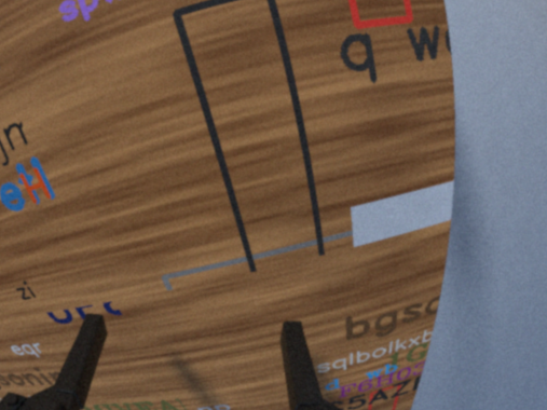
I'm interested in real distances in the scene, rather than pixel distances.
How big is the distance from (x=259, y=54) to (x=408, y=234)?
10.8cm

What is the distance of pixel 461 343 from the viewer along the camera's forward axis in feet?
4.184

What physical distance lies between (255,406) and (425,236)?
16.1cm

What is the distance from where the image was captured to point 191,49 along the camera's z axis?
0.112 m

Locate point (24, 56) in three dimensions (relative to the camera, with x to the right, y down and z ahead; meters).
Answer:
(-0.090, -0.058, 0.099)

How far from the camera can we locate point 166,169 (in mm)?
131

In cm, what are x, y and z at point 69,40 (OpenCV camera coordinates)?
(-7.0, -6.1, 10.1)

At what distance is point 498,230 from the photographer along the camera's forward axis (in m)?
1.001

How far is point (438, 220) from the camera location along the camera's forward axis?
0.534ft

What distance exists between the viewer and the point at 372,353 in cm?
20.6

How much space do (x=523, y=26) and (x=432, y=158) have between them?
94.3cm

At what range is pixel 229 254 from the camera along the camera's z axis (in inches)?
6.05

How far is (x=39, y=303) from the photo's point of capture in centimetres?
15.3

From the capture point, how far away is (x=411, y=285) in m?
0.181

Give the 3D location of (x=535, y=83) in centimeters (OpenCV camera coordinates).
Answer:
(76.2, -34.6, 77.9)

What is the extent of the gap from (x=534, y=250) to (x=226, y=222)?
1402 millimetres
